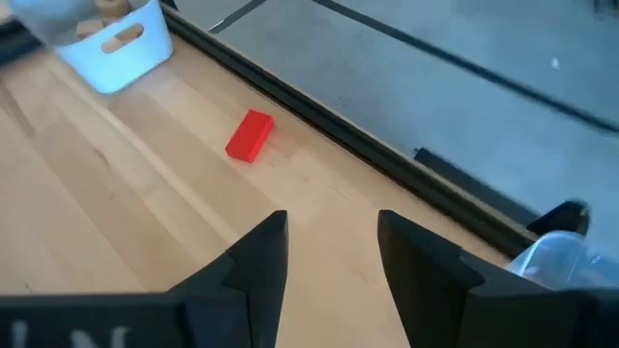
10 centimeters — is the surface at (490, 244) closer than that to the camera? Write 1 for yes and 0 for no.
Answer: 0
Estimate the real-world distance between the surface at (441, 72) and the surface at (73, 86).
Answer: about 153.2 centimeters
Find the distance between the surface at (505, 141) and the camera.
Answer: about 132.9 centimeters
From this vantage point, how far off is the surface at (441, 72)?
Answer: about 154.6 centimeters
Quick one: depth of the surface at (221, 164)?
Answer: about 35.9 centimeters
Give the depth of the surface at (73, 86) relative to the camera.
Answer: about 43.6 centimeters
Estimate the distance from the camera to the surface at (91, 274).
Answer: about 30.2 centimeters
